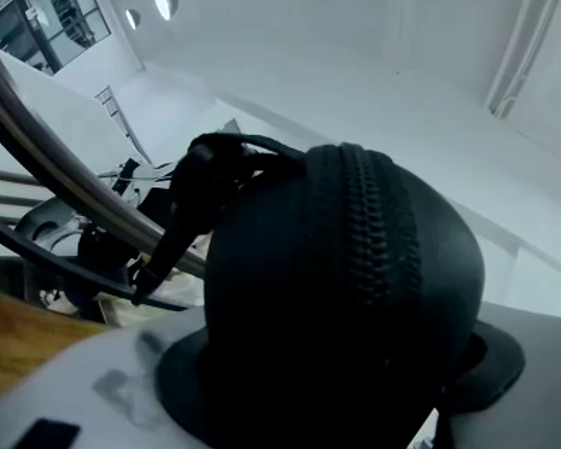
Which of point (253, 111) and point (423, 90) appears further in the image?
point (253, 111)

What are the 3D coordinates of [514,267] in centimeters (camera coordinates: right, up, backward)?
(132.4, -33.4, -80.0)

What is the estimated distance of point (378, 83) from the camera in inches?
66.98

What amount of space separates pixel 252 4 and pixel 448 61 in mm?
2835

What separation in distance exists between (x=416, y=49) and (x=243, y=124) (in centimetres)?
264.7

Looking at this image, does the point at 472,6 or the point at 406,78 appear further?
the point at 406,78

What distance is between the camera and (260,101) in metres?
1.972

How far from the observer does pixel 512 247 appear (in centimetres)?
89.3

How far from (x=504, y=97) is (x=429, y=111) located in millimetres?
745

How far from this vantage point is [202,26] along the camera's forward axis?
3.174 meters

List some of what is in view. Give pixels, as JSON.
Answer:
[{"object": "case", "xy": [342, 294]}]

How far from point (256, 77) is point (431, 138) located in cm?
204.9

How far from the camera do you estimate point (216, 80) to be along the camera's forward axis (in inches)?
95.63

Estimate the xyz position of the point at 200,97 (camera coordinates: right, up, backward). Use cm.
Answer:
(-126.7, 180.8, -288.0)

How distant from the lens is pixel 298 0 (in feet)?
5.979

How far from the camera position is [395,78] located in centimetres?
167.6

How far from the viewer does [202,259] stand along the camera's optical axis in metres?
0.763

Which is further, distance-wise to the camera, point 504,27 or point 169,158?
point 169,158
